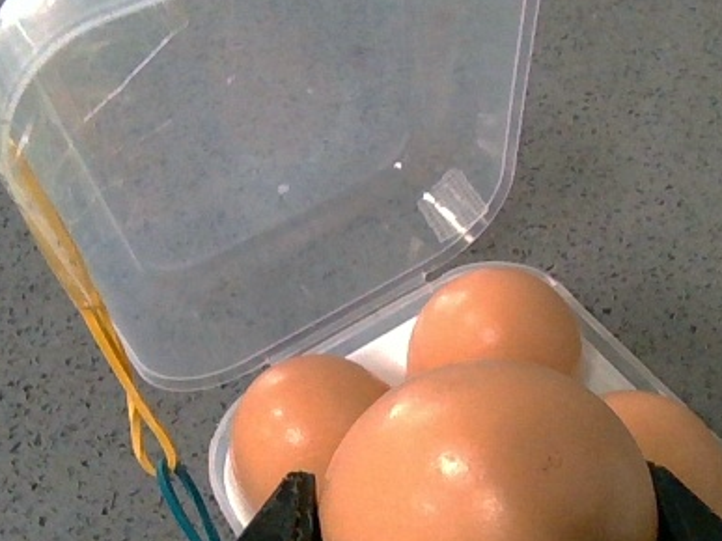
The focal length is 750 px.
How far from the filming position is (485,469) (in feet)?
0.262

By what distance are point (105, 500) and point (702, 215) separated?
0.217 m

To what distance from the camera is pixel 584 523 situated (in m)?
0.078

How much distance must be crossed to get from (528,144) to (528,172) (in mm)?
17

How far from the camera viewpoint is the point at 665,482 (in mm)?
90

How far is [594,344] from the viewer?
0.178 m

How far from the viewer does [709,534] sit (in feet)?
0.257

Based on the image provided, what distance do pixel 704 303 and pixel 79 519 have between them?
20.0 centimetres

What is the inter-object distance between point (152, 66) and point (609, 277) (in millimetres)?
163

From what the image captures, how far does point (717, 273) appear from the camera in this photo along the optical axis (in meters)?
0.240

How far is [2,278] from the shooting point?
274 millimetres

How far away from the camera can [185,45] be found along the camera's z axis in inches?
5.72

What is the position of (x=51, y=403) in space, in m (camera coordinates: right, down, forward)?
(-0.097, 0.042, 0.234)

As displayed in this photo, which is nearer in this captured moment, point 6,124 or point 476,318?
point 6,124

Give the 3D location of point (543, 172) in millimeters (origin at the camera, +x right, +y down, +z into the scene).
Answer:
(70, -37, 282)

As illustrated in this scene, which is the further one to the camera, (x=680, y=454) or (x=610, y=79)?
(x=610, y=79)

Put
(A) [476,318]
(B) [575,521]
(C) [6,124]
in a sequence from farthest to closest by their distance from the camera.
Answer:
(A) [476,318] > (C) [6,124] > (B) [575,521]

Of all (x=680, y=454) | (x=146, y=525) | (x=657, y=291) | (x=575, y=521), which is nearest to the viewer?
(x=575, y=521)

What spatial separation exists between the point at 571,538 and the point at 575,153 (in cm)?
23.1

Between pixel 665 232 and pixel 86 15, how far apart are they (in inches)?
8.14

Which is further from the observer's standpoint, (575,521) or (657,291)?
(657,291)

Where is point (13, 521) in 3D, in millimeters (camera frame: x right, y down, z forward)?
(-98, 71, 209)

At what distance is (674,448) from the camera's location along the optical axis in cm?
13.9
